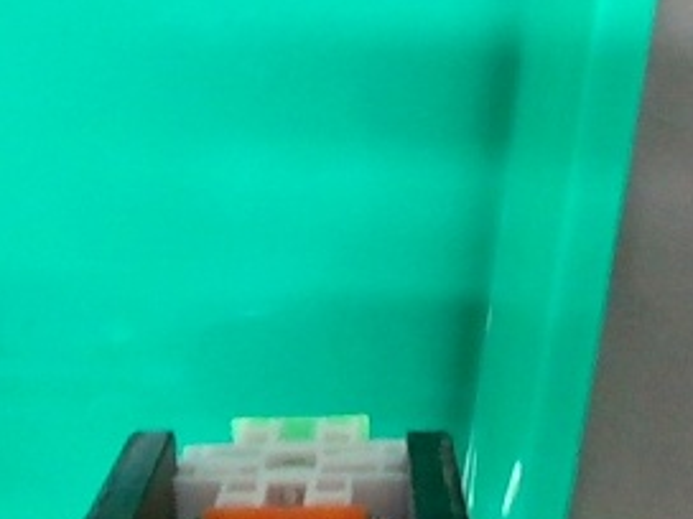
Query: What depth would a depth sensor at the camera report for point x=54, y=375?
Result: roughly 296 mm
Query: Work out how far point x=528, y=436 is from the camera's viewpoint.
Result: roughly 275 mm
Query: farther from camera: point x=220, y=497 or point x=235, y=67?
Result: point x=235, y=67
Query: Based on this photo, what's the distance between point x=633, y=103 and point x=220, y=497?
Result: roughly 146 mm
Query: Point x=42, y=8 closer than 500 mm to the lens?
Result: yes
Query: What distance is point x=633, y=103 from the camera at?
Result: roughly 239 mm
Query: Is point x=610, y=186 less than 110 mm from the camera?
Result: no
